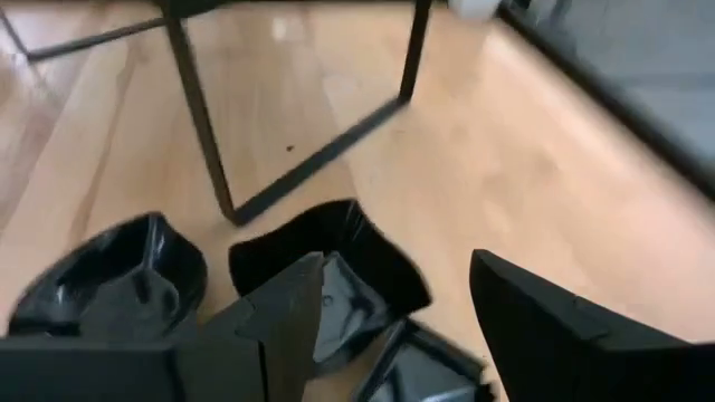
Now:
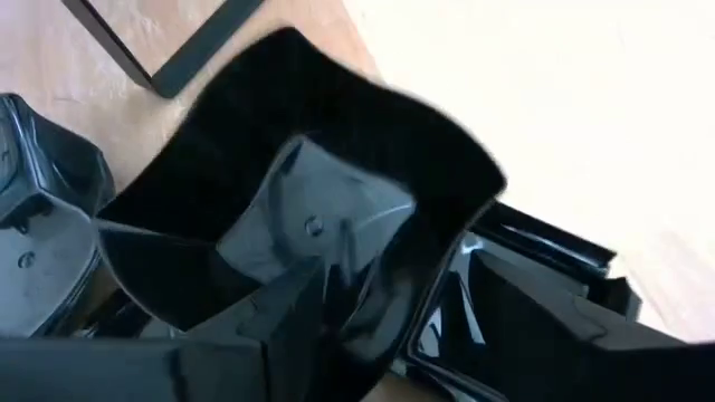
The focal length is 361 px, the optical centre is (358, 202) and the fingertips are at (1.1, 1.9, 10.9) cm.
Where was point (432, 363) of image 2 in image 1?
out of view
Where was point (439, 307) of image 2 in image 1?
[381, 389]
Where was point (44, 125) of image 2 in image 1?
[169, 235]
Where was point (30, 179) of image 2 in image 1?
[148, 260]
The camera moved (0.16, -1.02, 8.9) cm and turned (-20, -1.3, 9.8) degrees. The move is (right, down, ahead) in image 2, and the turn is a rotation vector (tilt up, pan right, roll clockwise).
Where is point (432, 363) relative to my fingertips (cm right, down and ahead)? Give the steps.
Match in image 1: out of view, so can't triangulate
Depth ~ 10.5 cm
Right of the camera = (x - centre x) * depth / focal length = (432 - 358) * 10.5 / 361 = 2.2 cm
Down from the camera = (y - centre y) * depth / focal length = (363 - 202) * 10.5 / 361 = 4.7 cm
Offset = (right, down, depth) - fingertips = (2.2, 4.7, 10.5) - (1.1, 1.9, 10.9) = (1.1, 2.8, -0.4) cm
If I closed now, would that point be between the fingertips? no
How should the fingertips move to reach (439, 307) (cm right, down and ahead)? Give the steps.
Match in image 1: (381, 389)
Lens distortion: small
With the camera's turn undone = (381, 389) rotated by (20, 1.3, -9.8) degrees = (405, 243)
Shift in y = 243 - 307 = -64 px
Pixels from centre = 243 - 202 = 41 px
Depth = (focal length * move down - pixels from centre * move ahead) / shift = (361 * (-1.02) - 41 * 8.9) / (-64) = (-368.22 - 364.9) / (-64) = -733.12 / (-64) = 11.5 cm
Right of the camera = (x - centre x) * depth / focal length = (439 - 358) * 11.5 / 361 = 2.6 cm
Down from the camera = (y - centre y) * depth / focal length = (307 - 202) * 11.5 / 361 = 3.3 cm
Offset = (right, down, depth) - fingertips = (2.6, 3.3, 11.5) - (1.1, 1.9, 10.9) = (1.5, 1.4, 0.6) cm
If I closed now, would that point be between the fingertips? maybe
